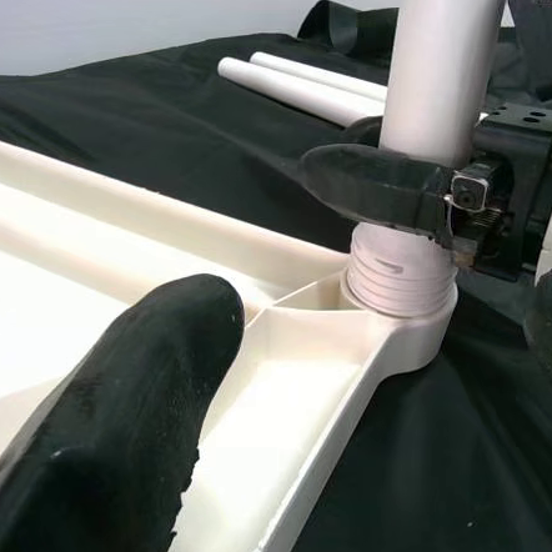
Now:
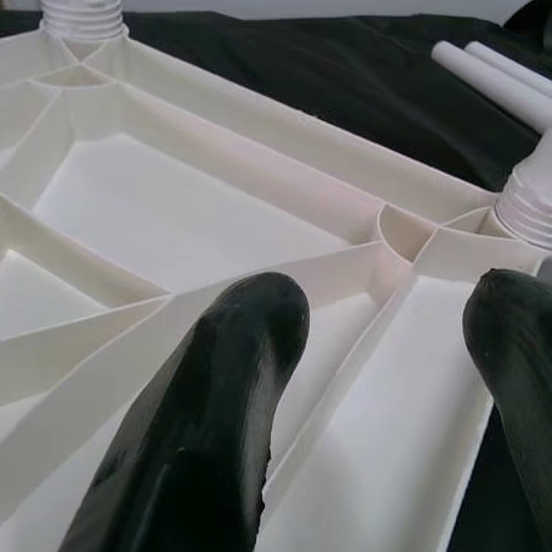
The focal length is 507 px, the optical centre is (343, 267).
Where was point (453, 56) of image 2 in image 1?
[240, 70]
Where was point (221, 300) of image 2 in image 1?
on the gripper
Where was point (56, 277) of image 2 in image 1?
out of view
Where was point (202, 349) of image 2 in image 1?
on the gripper
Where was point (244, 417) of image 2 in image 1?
on the gripper
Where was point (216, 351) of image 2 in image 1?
on the gripper
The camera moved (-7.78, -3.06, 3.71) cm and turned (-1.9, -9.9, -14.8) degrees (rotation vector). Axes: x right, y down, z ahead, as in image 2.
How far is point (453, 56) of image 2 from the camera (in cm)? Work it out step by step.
In image 1: (240, 70)
Lens distortion: small
With the camera's turn undone = (240, 70) rotated by (1.9, 9.9, 14.8) degrees = (383, 44)
Shift in x = 383 − 453 = -70 px
Pixels from centre = 383 − 343 = 40 px
Depth = (focal length × move right − pixels from centre × move ahead) / shift = (507 × (-7.78) − 40 × 3.71) / (-70) = (-3944.46 − 148.4) / (-70) = -4092.86 / (-70) = 58.5 cm
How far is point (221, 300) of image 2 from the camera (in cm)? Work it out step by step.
In image 1: it moves with the camera, so can't triangulate
Depth by eye ≈ 8.5 cm
